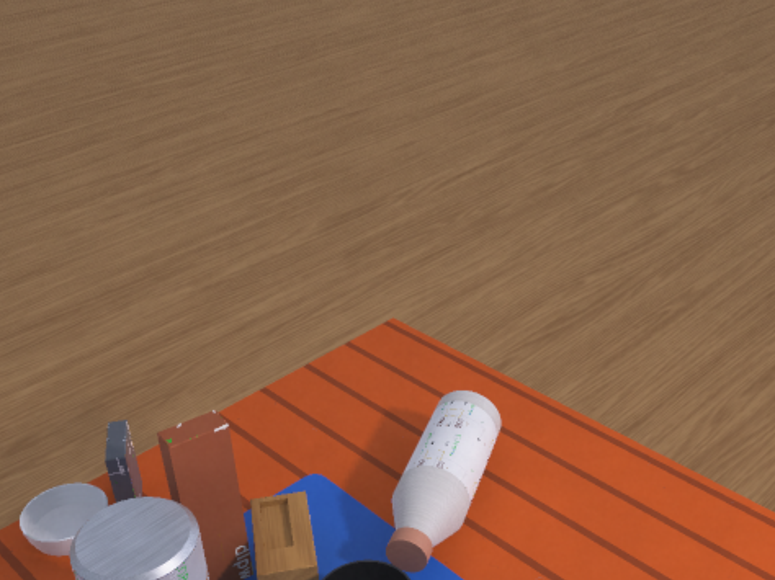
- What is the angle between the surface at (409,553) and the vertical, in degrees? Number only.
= 1
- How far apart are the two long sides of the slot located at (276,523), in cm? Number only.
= 2.0
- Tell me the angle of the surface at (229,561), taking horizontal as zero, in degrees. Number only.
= 90
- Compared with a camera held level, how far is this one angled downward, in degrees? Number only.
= 30
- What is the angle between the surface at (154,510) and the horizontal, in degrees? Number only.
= 0
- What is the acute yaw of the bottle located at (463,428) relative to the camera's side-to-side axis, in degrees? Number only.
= 71
